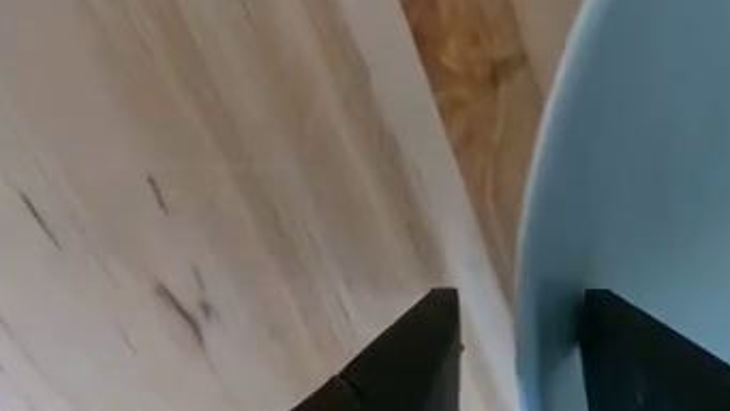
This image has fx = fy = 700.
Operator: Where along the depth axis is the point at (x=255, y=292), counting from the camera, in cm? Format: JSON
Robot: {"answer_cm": 12.1}
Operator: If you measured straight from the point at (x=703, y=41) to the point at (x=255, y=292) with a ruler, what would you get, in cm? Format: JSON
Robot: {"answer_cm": 8.3}
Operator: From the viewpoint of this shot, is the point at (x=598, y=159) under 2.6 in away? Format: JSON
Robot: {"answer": false}
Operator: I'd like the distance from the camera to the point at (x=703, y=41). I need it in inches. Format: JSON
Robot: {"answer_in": 3.9}
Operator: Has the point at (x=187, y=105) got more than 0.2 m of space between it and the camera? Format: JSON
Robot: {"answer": false}
